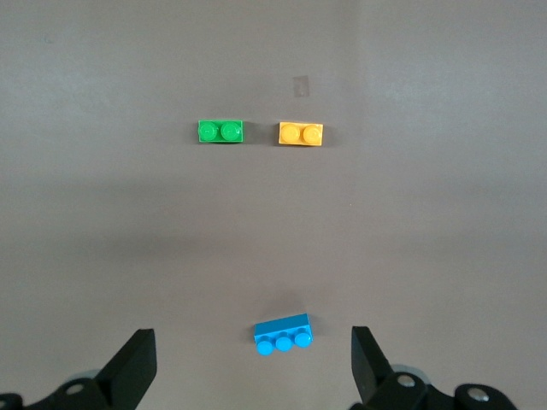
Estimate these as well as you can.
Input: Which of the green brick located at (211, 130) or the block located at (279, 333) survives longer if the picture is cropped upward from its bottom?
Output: the green brick
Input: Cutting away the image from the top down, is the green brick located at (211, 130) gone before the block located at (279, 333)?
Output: yes
